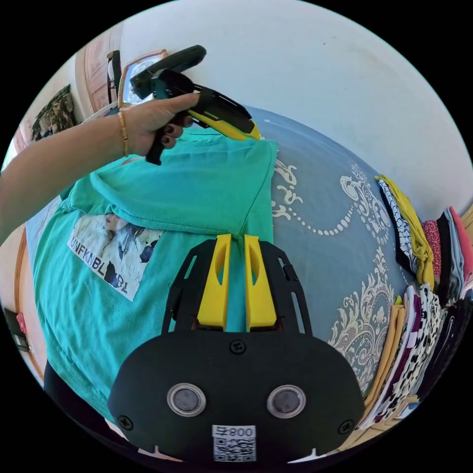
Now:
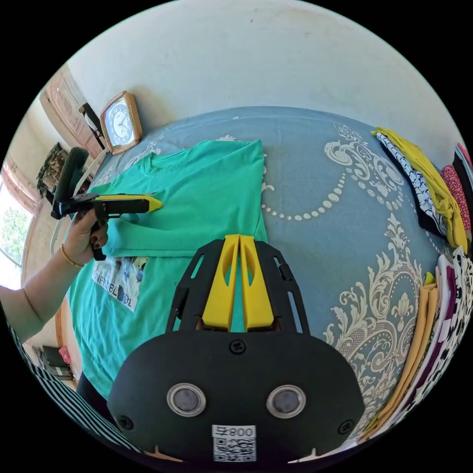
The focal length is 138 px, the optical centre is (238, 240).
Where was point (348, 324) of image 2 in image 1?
[347, 322]
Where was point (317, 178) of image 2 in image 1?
[334, 204]
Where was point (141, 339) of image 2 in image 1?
[140, 336]
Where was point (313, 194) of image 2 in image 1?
[330, 216]
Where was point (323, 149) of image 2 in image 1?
[339, 180]
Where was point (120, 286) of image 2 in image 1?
[111, 263]
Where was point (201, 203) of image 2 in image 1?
[236, 192]
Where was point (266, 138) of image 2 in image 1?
[296, 152]
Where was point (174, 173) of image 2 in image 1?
[202, 151]
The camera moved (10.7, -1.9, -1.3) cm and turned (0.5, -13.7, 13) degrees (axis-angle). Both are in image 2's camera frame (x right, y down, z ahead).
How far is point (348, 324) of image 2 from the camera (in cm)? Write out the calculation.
In image 1: (347, 322)
Lens distortion: too large to triangulate
Depth ≈ 13.1 cm
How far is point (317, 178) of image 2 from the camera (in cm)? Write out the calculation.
In image 1: (334, 204)
Lens distortion: too large to triangulate
Depth ≈ 23.2 cm
